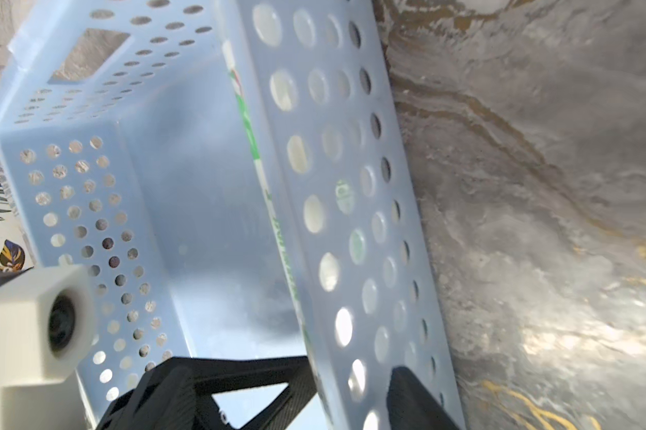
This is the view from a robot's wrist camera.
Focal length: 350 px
How far should I advance the hand so its fingertips are level with the light-blue basket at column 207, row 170? Round it. Write numbers in words.
fourteen centimetres
What's the left-right separation from the fingertips to the light-blue basket? Round it. Write numbers in words.
six centimetres left
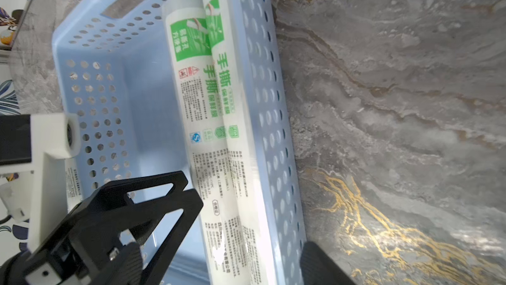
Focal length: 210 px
How far should I advance the hand so its fingertips are level with the light-blue basket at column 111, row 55? Round it. Write numbers in words.
twenty-six centimetres
What's the left-right separation from the fingertips to the light-blue basket? Round it. Write numbers in words.
sixteen centimetres left
